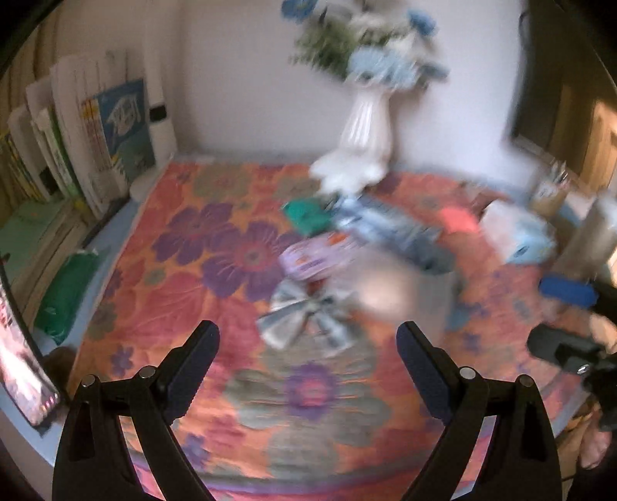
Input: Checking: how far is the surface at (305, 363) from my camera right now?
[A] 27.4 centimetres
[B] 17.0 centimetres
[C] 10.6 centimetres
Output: B
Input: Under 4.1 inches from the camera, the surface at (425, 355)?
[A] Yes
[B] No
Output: A
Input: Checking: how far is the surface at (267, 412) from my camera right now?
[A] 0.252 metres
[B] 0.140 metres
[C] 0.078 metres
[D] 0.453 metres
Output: B
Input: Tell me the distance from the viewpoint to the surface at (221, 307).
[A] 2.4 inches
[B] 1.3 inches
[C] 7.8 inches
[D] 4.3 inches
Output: C
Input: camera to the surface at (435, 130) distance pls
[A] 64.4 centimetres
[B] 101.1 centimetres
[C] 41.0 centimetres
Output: C
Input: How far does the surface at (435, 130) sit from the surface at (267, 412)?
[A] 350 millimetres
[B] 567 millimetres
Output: B
